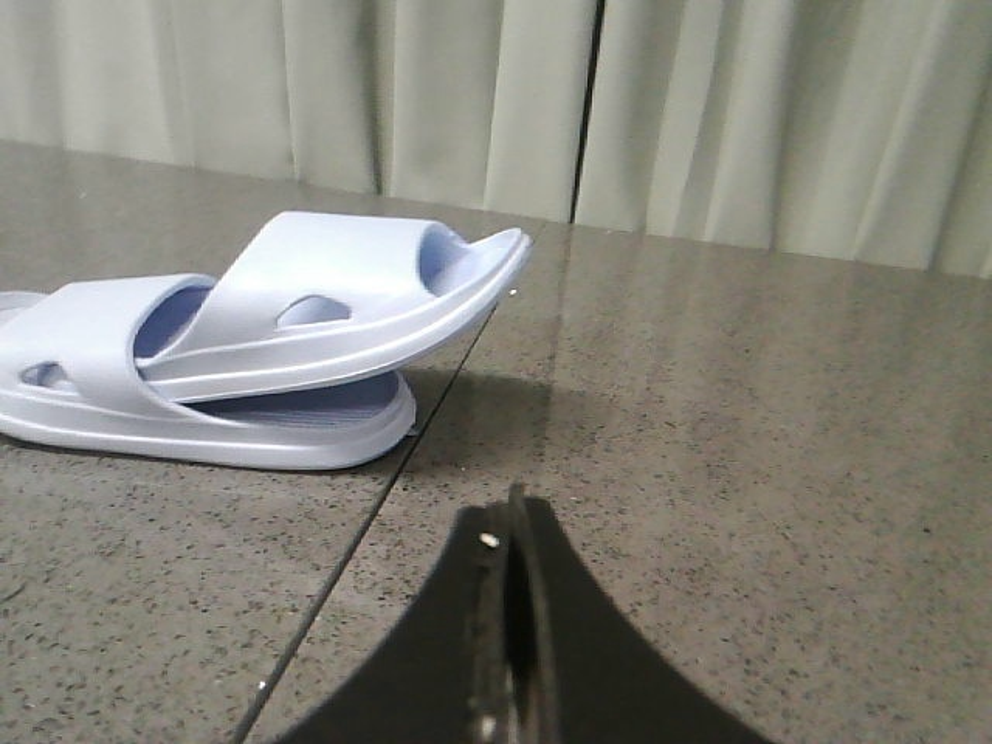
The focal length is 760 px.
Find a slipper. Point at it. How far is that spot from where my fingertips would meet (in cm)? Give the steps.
Where the fingertips would meet: at (510, 563), depth ≈ 11.7 cm
Slipper: at (335, 298), depth ≈ 32.1 cm
Ahead = object depth − fingertip depth = 32.1 − 11.7 = 20.4 cm
Right of the fingertips ≈ -6.8 cm
Down from the fingertips ≈ -5.5 cm
Straight-line distance = √(ahead² + right² + down²) = √(20.4² + (-6.8)² + (-5.5)²) = 22.2 cm
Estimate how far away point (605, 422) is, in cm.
41.2
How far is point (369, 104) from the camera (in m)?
0.746
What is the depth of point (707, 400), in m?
0.444
